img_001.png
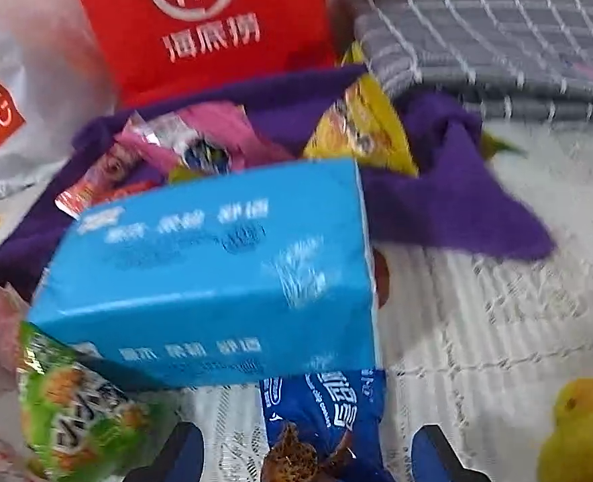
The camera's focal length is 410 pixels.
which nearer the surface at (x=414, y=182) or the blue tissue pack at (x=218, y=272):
blue tissue pack at (x=218, y=272)
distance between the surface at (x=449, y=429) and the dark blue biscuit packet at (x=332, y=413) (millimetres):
49
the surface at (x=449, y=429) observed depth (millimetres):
143
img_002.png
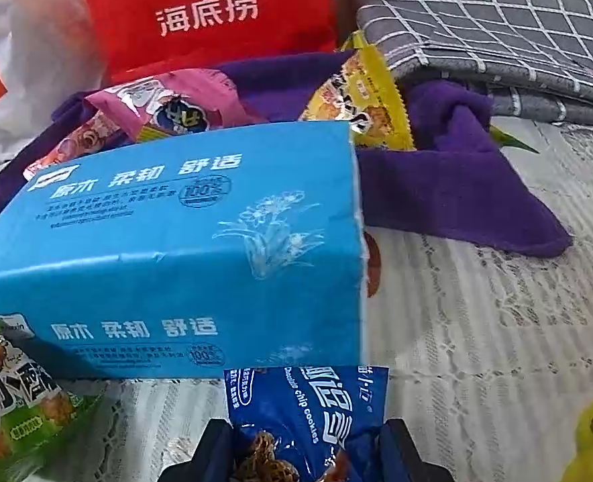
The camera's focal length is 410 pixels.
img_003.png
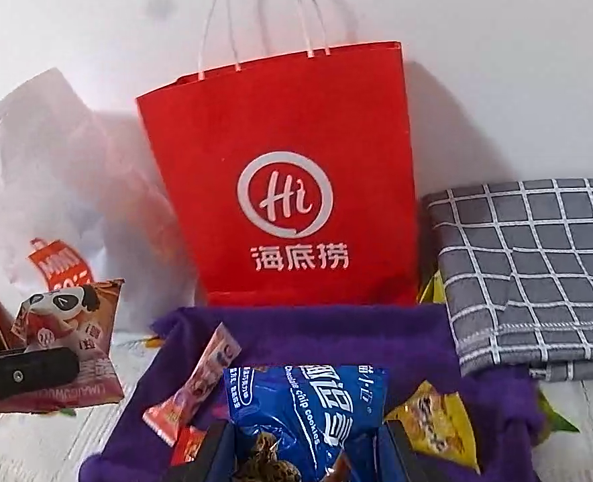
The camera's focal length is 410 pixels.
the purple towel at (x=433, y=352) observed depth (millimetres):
356
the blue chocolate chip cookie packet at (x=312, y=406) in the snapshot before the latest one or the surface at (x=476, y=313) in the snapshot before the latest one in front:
blue chocolate chip cookie packet at (x=312, y=406) in the snapshot before the latest one
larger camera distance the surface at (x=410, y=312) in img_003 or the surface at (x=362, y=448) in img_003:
surface at (x=410, y=312) in img_003
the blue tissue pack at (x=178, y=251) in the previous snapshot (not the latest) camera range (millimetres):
110
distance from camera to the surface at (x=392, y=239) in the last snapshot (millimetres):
370
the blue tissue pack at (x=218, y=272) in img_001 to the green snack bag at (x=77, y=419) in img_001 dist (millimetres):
81
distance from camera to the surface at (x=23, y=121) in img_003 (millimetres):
322
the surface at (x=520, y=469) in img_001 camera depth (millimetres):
122
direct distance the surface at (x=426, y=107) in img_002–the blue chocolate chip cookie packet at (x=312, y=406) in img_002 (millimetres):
219
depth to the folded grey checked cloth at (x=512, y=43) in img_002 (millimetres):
301
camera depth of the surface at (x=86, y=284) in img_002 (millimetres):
115
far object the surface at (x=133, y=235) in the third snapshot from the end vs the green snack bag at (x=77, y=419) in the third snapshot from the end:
surface at (x=133, y=235) in the third snapshot from the end
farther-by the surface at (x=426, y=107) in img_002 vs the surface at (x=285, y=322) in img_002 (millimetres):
139
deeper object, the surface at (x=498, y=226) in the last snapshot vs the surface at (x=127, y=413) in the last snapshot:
surface at (x=498, y=226) in the last snapshot
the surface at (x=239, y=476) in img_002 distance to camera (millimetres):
98
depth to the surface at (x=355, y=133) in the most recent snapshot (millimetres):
326
